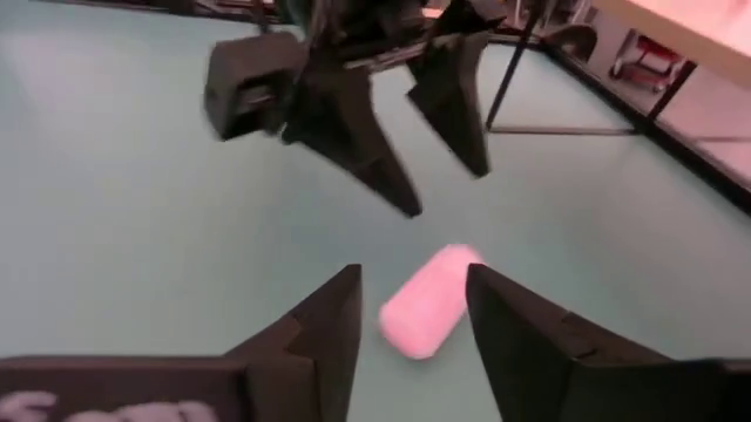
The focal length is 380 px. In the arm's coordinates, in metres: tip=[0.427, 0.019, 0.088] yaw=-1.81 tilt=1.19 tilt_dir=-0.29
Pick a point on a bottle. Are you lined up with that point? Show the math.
Bottle: pixel (428, 301)
Where the gripper would land if lowered straight down: (373, 406)
Offset right in the image ≈ 0.023 m
Offset up in the image ≈ 0.040 m
Image right, in the arm's axes = (cos(yaw), sin(yaw)) = (cos(-1.81), sin(-1.81)) = (-0.237, -0.972)
Image up, in the arm's axes = (-sin(yaw), cos(yaw)) = (0.972, -0.237)
Move = offset right × image right + offset up × image up = 0.023 × (-0.237, -0.972) + 0.040 × (0.972, -0.237) = (0.033, -0.032) m
Target = tip + move = (0.427, 0.019) + (0.033, -0.032) = (0.460, -0.013) m
Length of the move = √(0.033² + (-0.032)²) = 0.046 m
Lined up (within 0.02 m)? 0.046 ≥ 0.02, so no
